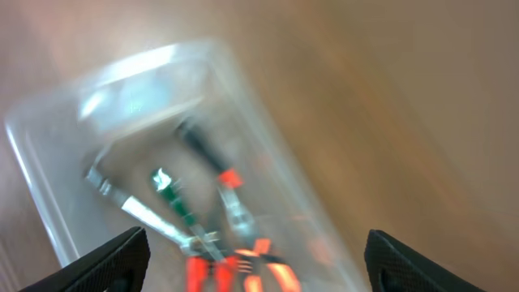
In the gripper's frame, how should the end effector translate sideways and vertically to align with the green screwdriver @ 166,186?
10.6 centimeters left, 9.9 centimeters down

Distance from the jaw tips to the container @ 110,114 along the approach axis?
22.7 centimeters

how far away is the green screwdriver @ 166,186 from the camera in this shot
30.5 centimeters

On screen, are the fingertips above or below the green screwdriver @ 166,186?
Below

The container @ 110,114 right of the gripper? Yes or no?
No

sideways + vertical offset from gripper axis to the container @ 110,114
17.7 centimeters left, 2.6 centimeters down

